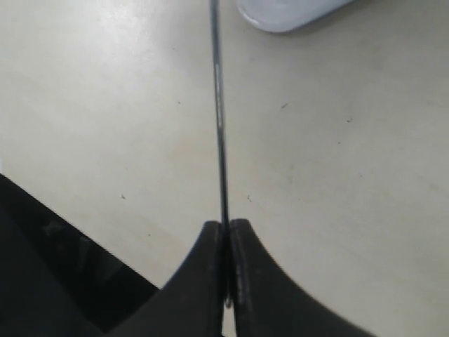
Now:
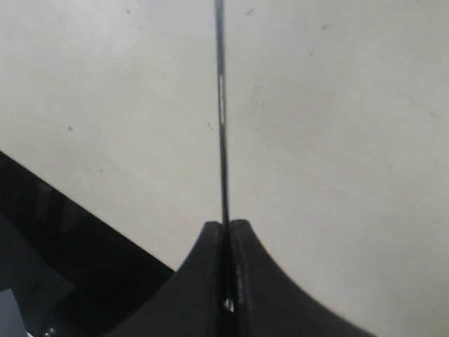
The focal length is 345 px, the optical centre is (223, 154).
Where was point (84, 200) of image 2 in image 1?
[132, 261]
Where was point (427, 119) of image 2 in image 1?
[445, 200]
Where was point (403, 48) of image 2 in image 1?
[419, 141]
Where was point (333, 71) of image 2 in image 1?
[359, 157]
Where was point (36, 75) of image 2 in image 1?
[93, 150]
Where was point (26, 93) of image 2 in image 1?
[83, 165]
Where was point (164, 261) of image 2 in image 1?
hidden
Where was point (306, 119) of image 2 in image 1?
[337, 196]
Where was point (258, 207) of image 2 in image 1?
[295, 273]
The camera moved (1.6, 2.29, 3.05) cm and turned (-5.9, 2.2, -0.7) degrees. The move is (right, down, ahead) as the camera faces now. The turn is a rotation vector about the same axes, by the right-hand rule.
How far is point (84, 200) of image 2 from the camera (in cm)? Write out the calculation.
Same point in image 1: (132, 261)
Lens distortion: small
With the camera's turn undone = (132, 261) rotated by (5.9, -2.2, 0.7) degrees = (119, 223)
Disparity in x = 119 - 84 = 35 px
Pixels from centre = 119 - 223 = -104 px
Depth = (focal length * move right - pixels from centre * move ahead) / disparity = (345 * 1.6 - (-104) * 3.05) / 35 = (552 - (-317.2)) / 35 = 869.2 / 35 = 24.8 cm
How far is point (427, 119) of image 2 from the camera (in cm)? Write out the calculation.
Same point in image 1: (445, 200)
Lens distortion: small
With the camera's turn undone = (445, 200) rotated by (5.9, -2.2, 0.7) degrees = (425, 166)
Disparity in y = 166 - 119 = 47 px
Pixels from centre = 166 - 154 = 12 px
Depth = (focal length * move down - pixels from centre * move ahead) / disparity = (345 * 2.29 - 12 * 3.05) / 47 = (790.05 - 36.6) / 47 = 753.45 / 47 = 16.0 cm
